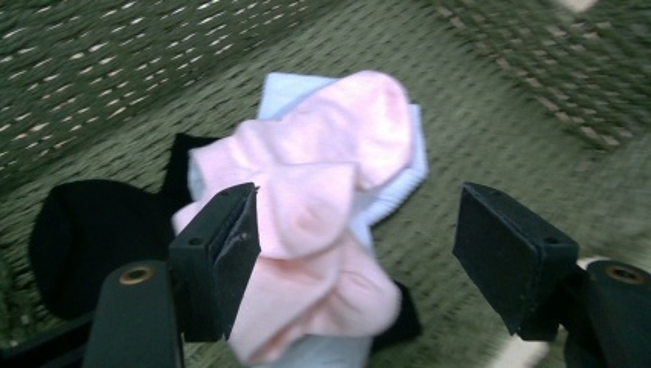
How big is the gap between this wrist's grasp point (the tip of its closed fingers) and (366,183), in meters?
0.093

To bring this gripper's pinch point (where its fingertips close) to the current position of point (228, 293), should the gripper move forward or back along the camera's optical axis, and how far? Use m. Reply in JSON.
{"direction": "back", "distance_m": 0.036}

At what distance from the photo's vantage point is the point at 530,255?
69 millimetres

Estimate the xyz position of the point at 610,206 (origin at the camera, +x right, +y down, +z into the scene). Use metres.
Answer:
(0.144, 0.011, 0.167)

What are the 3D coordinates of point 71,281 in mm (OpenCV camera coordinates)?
(-143, 55, 186)

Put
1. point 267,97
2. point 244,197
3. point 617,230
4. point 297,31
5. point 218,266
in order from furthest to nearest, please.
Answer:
1. point 297,31
2. point 267,97
3. point 617,230
4. point 244,197
5. point 218,266

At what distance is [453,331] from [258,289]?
0.442ft

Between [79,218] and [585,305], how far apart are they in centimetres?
23.2

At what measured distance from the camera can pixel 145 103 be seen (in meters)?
0.239

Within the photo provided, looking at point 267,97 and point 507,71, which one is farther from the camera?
point 507,71

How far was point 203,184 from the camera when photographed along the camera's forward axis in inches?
7.66

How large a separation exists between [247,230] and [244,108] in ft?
0.571

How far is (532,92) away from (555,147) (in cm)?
5.2

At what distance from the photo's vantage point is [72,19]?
0.562ft

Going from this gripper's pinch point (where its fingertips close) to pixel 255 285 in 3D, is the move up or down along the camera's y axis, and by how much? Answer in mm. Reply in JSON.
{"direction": "down", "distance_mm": 36}

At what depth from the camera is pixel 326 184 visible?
0.518 ft

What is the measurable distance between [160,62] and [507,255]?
235 mm

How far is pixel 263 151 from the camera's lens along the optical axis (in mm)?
196

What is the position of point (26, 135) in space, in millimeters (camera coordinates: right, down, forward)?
(-182, -30, 201)

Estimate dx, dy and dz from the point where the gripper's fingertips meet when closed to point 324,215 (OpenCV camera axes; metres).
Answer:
(-0.010, 0.006, 0.035)

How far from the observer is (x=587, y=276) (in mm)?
64

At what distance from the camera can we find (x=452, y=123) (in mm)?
262

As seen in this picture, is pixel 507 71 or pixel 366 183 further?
pixel 507 71

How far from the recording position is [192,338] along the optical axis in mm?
72

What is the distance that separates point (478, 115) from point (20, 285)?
0.327 metres

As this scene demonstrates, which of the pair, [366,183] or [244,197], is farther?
[366,183]

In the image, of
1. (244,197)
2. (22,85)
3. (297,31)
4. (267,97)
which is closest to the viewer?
(244,197)
